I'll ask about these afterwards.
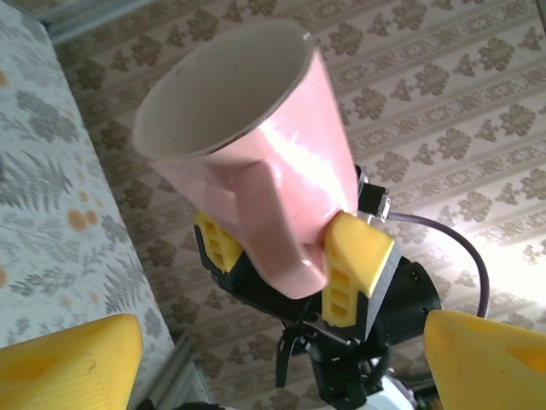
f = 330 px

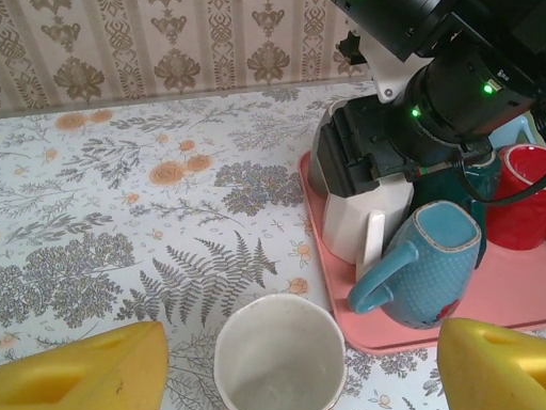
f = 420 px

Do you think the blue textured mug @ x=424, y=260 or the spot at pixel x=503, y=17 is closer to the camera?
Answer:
The spot at pixel x=503, y=17
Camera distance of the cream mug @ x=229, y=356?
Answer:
27.1 cm
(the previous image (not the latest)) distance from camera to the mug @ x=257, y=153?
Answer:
11.3 cm
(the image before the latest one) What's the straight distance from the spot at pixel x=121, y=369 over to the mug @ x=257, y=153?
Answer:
7.3 cm
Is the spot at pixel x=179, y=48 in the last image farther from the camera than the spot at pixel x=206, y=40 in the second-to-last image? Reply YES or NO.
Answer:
NO
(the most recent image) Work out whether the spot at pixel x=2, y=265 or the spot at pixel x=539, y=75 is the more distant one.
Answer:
The spot at pixel x=2, y=265
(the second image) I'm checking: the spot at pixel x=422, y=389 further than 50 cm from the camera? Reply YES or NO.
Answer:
NO
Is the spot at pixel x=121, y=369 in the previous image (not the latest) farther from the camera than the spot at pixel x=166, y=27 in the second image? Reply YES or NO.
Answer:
NO
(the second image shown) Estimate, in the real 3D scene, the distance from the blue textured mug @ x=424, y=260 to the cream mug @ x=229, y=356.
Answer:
16.6 cm
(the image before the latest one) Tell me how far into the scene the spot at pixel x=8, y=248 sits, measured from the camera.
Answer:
40.8 cm
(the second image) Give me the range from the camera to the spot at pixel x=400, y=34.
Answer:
21.4 cm
